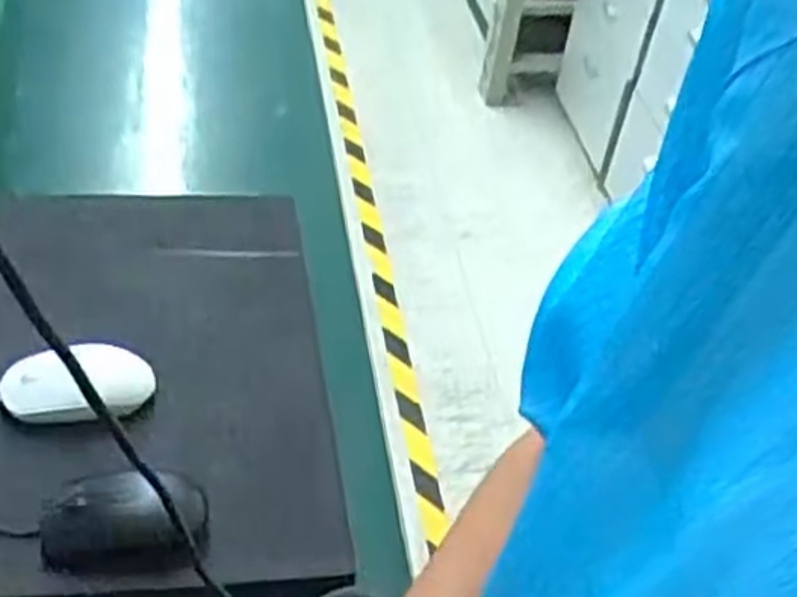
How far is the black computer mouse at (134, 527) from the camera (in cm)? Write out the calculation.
Endpoints: (39, 525), (208, 517)
Physical size ≈ 11.4 cm
Size in pixels = √((208 − 39)² + (525 − 517)²) = 169 px
Focal length ≈ 1000 px
Depth = focal length × physical size ÷ size in pixels = 1000 × 11.4 ÷ 169 = 67.5 cm
